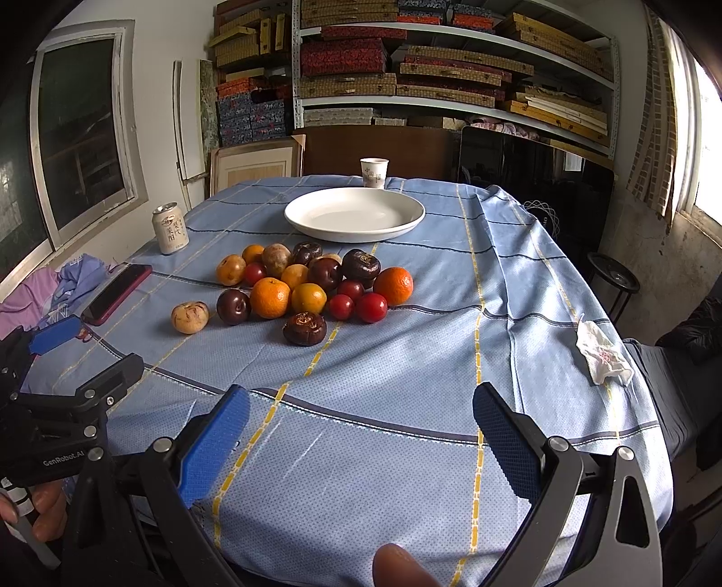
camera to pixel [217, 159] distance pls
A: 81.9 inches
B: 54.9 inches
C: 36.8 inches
B: 54.9 inches
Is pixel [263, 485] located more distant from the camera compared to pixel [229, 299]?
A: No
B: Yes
A: No
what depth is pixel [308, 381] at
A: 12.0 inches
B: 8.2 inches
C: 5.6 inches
B: 8.2 inches
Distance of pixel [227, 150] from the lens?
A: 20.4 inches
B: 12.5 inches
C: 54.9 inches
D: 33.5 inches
C: 54.9 inches
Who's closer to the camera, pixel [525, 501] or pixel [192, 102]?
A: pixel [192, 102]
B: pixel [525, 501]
B: pixel [525, 501]
